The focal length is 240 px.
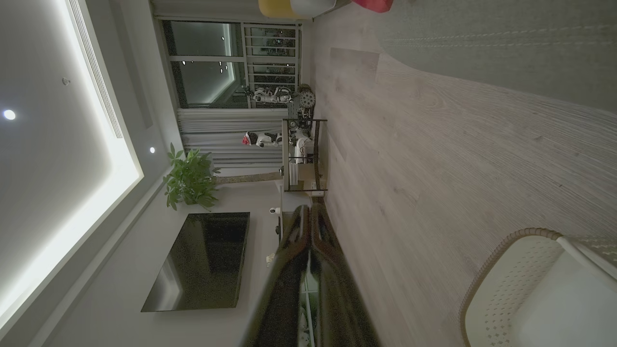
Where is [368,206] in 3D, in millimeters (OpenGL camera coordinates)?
(351, -189, -1389)

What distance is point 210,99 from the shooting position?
13.151 ft

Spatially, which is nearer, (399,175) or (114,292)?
(399,175)

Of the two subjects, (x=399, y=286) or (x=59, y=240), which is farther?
(x=59, y=240)

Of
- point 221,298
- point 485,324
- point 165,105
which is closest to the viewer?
point 485,324

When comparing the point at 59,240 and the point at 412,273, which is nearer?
the point at 412,273

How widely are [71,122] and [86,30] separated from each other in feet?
3.351

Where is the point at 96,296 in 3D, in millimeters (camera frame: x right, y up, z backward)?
(-2044, -1184, -2251)

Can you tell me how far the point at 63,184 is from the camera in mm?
2482

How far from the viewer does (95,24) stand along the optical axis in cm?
264.7

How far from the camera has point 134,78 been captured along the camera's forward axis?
131.93 inches

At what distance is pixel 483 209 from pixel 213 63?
4108 mm

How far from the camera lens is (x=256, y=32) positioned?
11.536 feet

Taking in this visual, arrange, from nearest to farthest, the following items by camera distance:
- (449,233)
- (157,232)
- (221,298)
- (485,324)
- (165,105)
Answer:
(485,324)
(449,233)
(221,298)
(157,232)
(165,105)

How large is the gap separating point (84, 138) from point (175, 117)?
4.119ft

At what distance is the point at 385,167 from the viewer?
1.146 metres

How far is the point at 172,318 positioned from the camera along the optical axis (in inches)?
81.94

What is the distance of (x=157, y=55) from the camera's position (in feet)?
10.938

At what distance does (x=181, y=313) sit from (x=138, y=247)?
113.7cm

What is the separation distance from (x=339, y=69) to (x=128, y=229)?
121.67 inches

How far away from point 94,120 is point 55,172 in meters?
0.823

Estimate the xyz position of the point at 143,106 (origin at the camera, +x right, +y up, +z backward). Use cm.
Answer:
(-245.9, 100.1, -356.5)

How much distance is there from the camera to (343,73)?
1.822 meters
